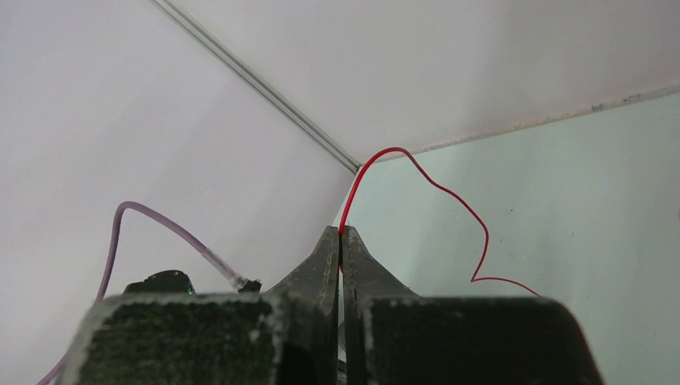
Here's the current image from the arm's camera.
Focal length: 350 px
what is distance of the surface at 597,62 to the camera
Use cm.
53.5 cm
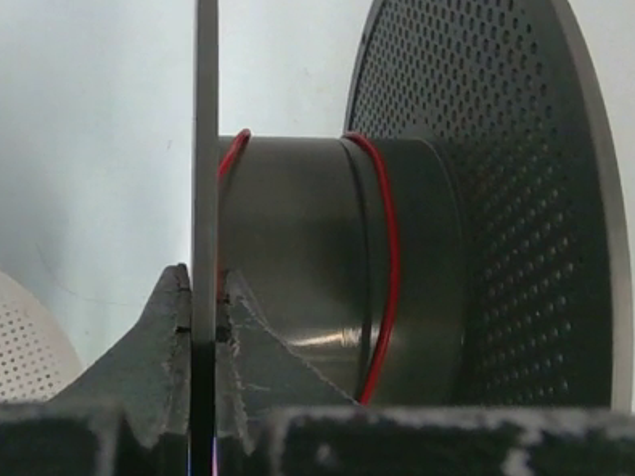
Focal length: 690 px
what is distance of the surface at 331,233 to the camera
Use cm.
17.2 cm
